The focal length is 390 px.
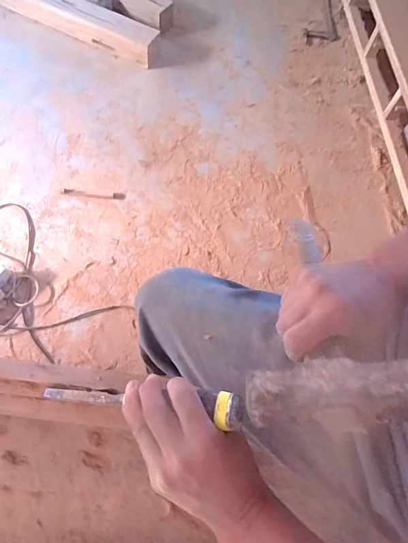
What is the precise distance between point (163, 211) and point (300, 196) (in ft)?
1.83

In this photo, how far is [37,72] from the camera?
1.67 m

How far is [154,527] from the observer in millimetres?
487

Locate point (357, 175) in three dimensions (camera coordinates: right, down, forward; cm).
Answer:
(64.4, -40.6, 165.2)

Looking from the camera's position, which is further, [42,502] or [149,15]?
[149,15]

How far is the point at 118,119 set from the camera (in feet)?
5.47

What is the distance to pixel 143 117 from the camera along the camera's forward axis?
5.559ft

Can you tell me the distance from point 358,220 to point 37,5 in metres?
1.71

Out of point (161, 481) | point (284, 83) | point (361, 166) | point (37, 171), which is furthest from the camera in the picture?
point (284, 83)

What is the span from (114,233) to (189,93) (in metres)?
0.78

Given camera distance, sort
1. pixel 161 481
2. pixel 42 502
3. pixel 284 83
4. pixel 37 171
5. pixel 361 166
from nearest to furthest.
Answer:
pixel 161 481 → pixel 42 502 → pixel 37 171 → pixel 361 166 → pixel 284 83

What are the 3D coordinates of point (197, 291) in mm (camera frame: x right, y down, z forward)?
(-9, 25, 488)

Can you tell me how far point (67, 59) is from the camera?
1666 mm

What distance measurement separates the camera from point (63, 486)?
1.604 feet

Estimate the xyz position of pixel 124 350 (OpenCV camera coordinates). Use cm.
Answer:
(-25.0, 24.7, 123.3)

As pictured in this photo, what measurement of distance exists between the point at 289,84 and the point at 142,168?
865mm

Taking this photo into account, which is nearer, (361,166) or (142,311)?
(142,311)

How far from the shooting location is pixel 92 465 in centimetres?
50.3

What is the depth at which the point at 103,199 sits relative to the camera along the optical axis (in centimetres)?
150.7

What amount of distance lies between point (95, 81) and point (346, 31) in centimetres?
129.1

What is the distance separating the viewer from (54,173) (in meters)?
1.52

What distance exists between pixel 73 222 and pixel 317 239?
0.92 m

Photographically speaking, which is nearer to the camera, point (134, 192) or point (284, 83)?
point (134, 192)
